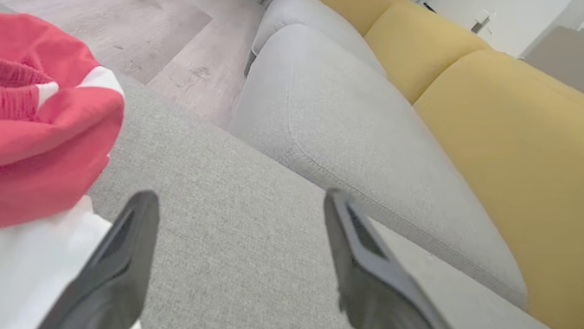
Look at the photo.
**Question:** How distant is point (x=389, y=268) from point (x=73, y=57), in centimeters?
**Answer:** Estimated: 22.5 centimeters.

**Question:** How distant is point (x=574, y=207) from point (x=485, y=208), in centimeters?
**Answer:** Estimated: 20.4 centimeters.

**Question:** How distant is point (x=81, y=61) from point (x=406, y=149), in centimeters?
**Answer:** Estimated: 73.9 centimeters.

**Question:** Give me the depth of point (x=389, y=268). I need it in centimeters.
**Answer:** Around 8.4 centimeters.

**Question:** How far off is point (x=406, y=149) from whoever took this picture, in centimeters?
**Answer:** 88.1 centimeters or so.

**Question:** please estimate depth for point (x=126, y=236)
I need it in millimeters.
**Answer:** Point (x=126, y=236) sits about 83 millimeters away.

